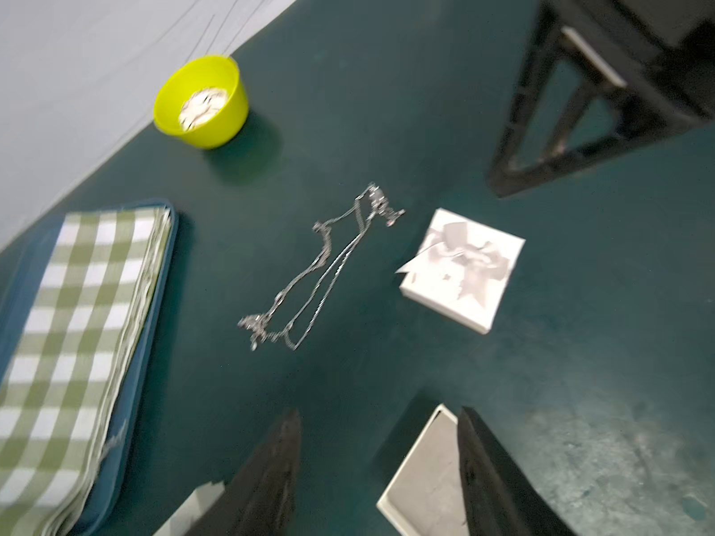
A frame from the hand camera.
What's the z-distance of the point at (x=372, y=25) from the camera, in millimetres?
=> About 402 mm
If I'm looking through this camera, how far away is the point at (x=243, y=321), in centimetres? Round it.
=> About 31 cm
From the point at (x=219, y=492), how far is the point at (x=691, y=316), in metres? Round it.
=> About 0.38 m
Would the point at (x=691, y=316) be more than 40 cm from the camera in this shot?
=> No
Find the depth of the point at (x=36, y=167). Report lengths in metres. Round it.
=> About 0.43 m
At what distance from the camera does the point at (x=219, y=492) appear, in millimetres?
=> About 252 mm
